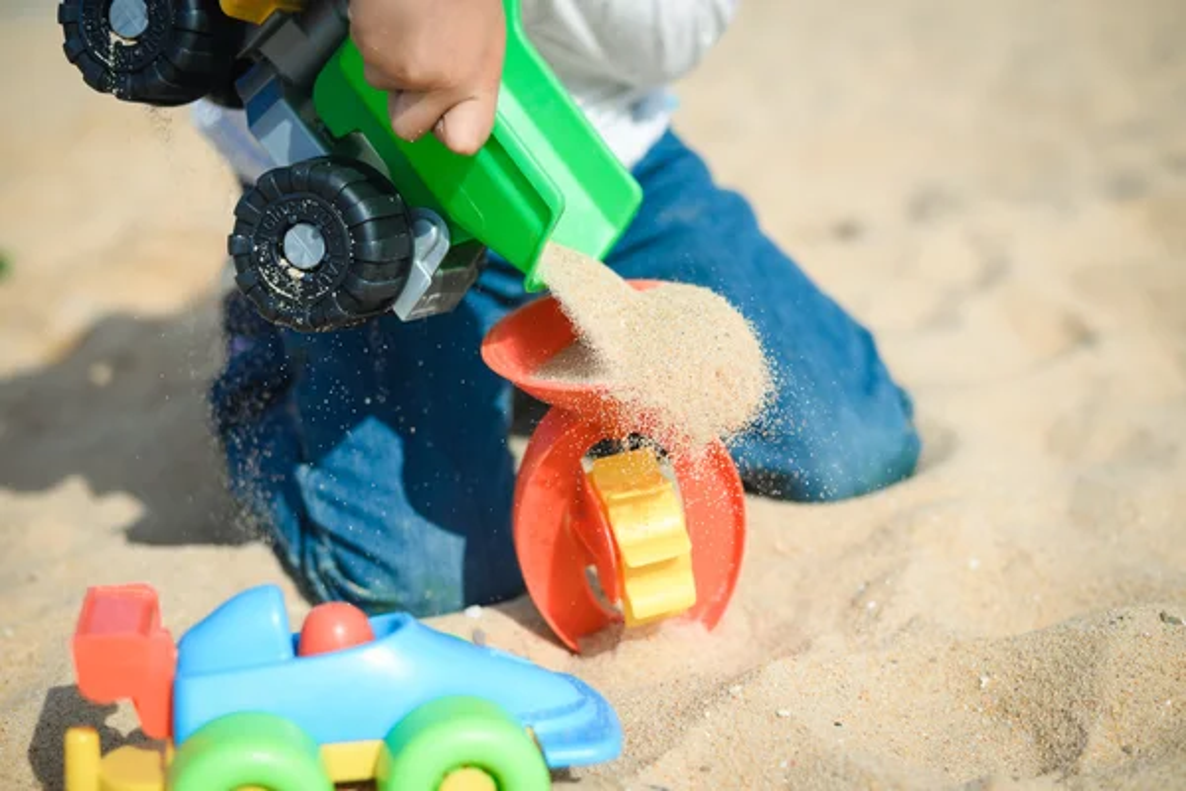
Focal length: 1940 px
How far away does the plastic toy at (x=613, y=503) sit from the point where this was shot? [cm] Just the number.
105.4
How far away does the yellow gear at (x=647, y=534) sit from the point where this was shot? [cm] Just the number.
104.5
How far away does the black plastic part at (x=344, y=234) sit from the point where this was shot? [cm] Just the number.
101.5
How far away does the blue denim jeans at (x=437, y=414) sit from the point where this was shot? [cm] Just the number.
124.3
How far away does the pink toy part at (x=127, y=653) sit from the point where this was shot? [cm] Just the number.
90.4
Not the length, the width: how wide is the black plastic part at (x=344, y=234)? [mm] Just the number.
94
